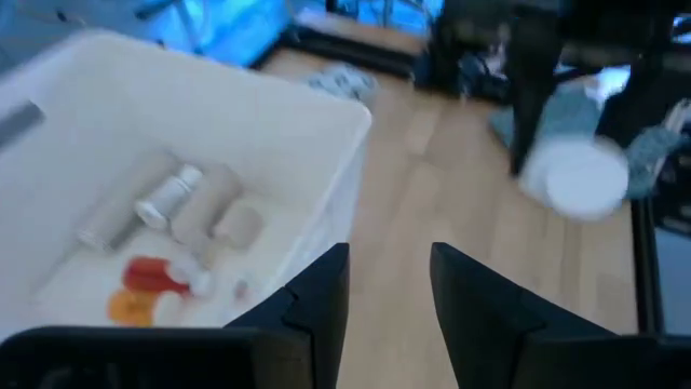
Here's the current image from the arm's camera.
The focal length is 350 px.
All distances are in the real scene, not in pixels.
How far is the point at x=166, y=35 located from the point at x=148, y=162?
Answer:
around 2404mm
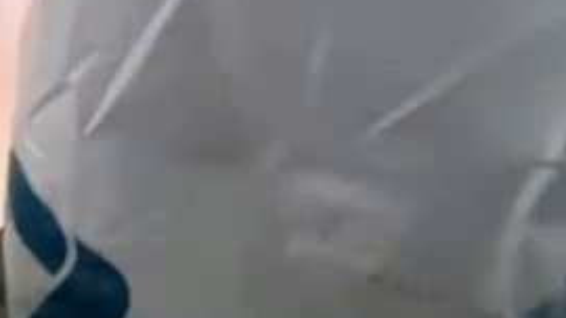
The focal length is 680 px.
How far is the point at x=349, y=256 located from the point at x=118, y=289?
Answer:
around 21mm
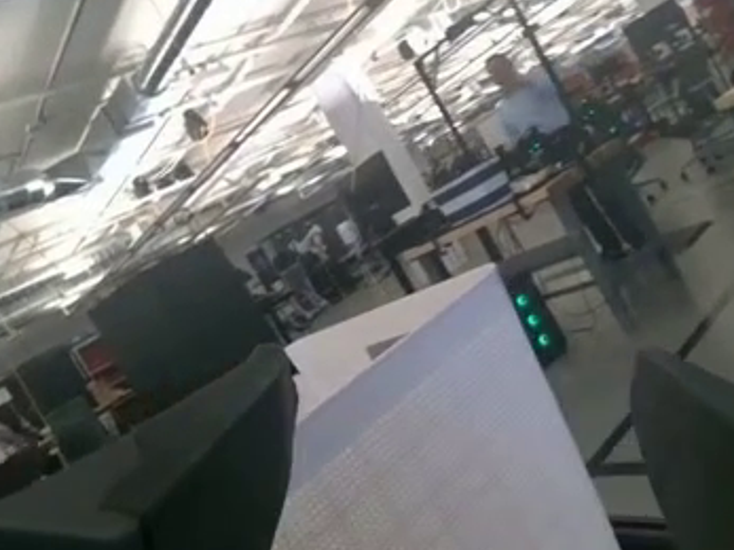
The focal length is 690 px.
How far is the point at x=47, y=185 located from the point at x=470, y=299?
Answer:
around 5525mm
